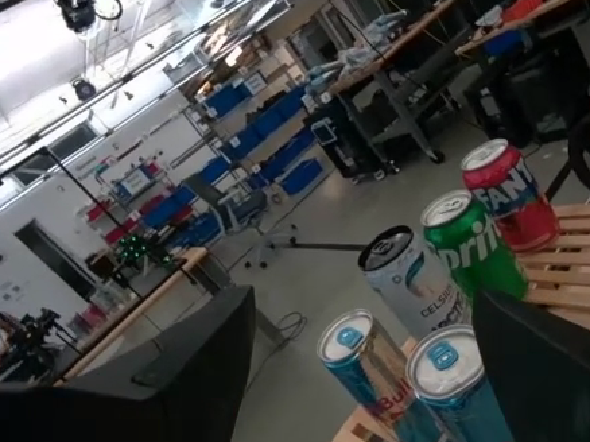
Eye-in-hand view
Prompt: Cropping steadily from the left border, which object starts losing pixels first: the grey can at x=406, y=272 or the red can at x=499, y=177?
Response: the grey can

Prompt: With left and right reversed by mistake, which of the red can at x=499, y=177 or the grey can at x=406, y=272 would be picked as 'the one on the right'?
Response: the grey can

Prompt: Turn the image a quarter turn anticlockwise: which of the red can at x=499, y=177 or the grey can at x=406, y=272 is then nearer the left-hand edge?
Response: the red can

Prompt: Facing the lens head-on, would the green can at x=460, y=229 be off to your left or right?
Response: left

